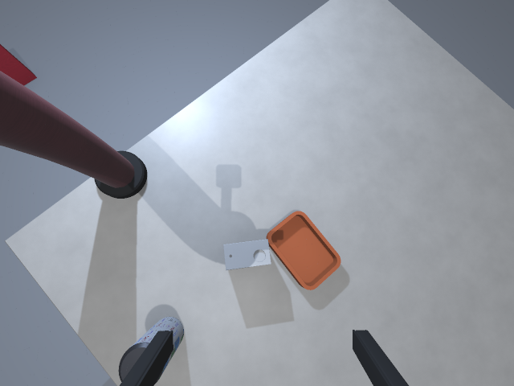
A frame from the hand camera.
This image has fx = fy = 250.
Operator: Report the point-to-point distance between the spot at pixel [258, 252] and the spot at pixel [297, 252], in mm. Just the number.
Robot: 99
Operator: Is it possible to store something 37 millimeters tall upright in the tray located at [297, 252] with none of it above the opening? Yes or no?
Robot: no
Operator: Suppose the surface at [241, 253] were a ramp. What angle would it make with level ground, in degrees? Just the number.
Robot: 0
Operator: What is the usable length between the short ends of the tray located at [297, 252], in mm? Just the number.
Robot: 115
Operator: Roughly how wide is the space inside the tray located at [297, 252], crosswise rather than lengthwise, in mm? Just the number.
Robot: 76
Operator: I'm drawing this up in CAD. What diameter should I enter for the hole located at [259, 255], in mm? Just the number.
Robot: 20
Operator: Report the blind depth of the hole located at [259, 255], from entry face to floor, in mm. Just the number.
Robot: 3
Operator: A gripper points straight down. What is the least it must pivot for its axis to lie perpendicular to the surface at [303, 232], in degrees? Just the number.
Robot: 0
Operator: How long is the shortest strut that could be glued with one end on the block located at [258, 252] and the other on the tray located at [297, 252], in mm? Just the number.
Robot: 5
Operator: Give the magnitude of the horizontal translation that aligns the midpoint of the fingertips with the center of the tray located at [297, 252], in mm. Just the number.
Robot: 121
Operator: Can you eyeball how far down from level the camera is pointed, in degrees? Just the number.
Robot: 76
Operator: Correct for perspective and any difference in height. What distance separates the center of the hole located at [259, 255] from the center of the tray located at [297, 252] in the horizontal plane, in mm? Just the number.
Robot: 87
